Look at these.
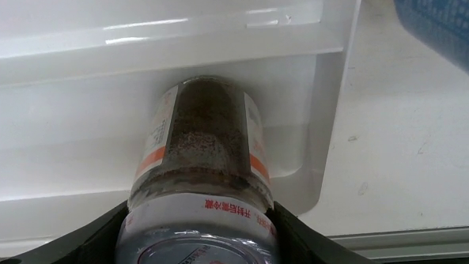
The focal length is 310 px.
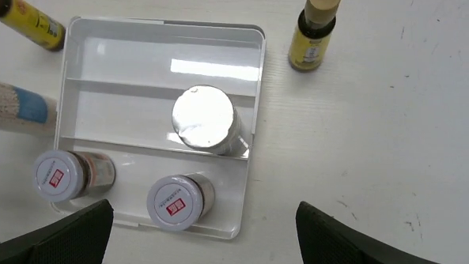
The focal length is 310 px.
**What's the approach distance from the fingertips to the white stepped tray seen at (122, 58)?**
Approx. 32.6 cm.

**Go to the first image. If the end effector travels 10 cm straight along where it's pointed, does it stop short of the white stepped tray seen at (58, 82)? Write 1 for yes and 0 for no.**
0

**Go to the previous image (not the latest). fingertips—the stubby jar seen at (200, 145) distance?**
Approx. 3.7 cm.

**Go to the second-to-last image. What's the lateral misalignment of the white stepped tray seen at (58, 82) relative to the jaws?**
Left: 7.9 cm.

